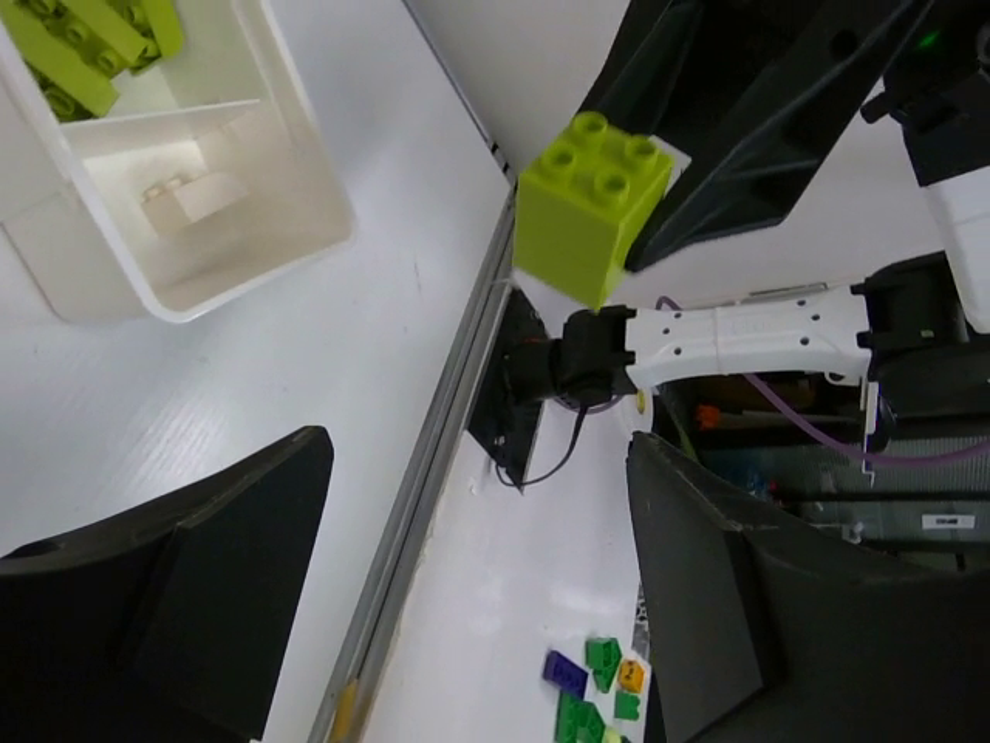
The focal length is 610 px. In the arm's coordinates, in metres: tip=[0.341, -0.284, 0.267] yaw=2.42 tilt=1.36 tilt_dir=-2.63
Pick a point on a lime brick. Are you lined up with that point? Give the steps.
Lime brick: pixel (593, 189)
Spot straight below the gripper: (33, 492)
Error right in the image ~ 0.011 m
Error up in the image ~ 0.067 m
Image right, in the arm's axes = (cos(yaw), sin(yaw)) = (cos(2.42), sin(2.42)) = (-0.751, 0.661)
Image up, in the arm's axes = (-sin(yaw), cos(yaw)) = (-0.661, -0.751)
Move = error right * image right + error up * image up = 0.011 * (-0.751, 0.661) + 0.067 * (-0.661, -0.751) = (-0.053, -0.043) m
New position = tip + move = (0.341, -0.284) + (-0.053, -0.043) = (0.288, -0.327) m
Length of the move = sqrt((-0.053)**2 + (-0.043)**2) = 0.068 m
Lined up (within 0.02 m)? 0.068 >= 0.02, so no
